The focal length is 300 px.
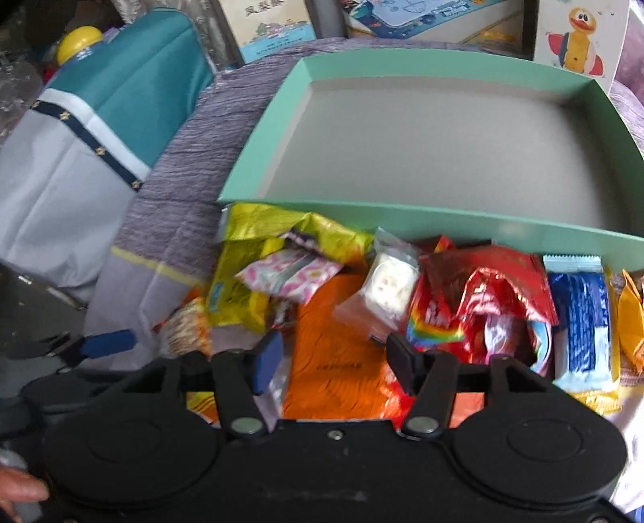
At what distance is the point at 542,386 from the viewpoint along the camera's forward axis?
0.204 feet

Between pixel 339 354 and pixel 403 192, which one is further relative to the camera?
pixel 403 192

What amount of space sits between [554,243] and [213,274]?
0.259 meters

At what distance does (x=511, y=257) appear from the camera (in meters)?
0.159

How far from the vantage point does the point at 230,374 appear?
7.7cm

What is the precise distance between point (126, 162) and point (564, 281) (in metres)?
0.561

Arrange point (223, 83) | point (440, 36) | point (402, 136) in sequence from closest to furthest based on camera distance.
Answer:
1. point (402, 136)
2. point (440, 36)
3. point (223, 83)

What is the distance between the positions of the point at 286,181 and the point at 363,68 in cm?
17.4

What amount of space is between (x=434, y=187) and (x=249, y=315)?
17.7cm

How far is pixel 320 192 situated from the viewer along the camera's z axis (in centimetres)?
25.8

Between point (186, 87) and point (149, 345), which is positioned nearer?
point (149, 345)

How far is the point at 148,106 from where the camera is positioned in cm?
38.3

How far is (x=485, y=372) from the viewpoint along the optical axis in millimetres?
78

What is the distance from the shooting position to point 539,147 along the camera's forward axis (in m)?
0.221

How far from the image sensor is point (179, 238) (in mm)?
282

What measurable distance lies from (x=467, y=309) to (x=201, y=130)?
42.2cm

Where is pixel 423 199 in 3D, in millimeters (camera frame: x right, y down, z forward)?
(72, -53, 227)

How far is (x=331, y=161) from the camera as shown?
27.2 centimetres

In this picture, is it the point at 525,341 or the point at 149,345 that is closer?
the point at 525,341

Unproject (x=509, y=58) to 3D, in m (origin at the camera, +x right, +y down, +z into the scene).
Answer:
(0.192, -0.226, 0.224)

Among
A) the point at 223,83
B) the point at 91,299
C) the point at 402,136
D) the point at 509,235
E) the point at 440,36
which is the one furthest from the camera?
the point at 223,83

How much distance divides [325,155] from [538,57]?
0.355m

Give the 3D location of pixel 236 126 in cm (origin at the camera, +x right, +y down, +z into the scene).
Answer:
(-12.8, -18.7, 35.4)
